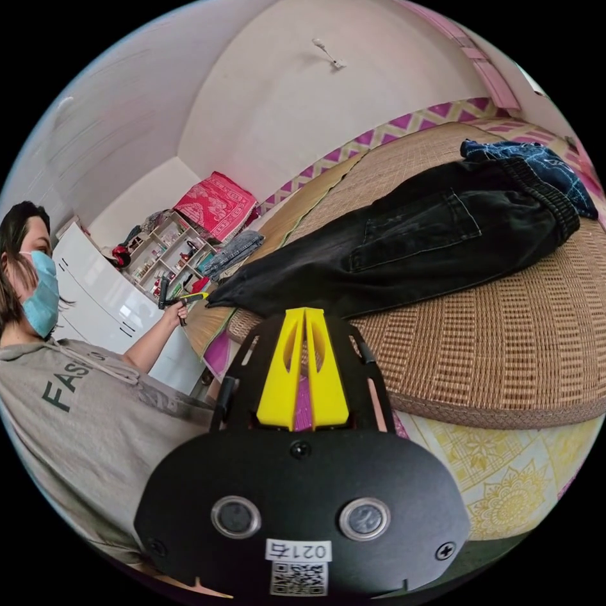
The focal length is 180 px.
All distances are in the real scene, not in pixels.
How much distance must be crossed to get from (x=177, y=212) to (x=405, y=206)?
329.7 centimetres

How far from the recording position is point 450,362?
0.518 feet

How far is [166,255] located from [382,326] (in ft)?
10.822

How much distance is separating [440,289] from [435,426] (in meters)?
0.169

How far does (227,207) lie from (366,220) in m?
2.883

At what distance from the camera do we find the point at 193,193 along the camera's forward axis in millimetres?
2358

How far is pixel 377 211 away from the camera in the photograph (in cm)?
40.5

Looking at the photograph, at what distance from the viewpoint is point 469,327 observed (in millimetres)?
161

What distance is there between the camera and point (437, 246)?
0.694 feet

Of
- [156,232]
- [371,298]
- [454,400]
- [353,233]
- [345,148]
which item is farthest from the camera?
[156,232]

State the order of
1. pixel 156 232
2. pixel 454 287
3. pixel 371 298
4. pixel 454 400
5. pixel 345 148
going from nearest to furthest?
1. pixel 454 400
2. pixel 454 287
3. pixel 371 298
4. pixel 345 148
5. pixel 156 232

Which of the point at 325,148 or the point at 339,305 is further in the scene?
the point at 325,148

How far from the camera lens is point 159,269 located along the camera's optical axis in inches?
95.26

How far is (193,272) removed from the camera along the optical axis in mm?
2708

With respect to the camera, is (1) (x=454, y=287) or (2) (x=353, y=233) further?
(2) (x=353, y=233)

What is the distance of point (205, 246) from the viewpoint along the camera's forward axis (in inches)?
109.07

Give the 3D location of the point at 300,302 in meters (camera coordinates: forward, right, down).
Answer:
(0.403, -0.006, -0.002)

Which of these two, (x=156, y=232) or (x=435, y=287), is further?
(x=156, y=232)

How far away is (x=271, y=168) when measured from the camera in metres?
2.175

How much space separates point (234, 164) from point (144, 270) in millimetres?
2132

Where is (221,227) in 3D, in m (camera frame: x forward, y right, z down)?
(2.580, -1.275, -1.192)

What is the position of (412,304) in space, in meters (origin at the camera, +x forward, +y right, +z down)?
(0.237, 0.159, 0.001)

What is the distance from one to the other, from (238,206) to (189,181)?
3.992 feet
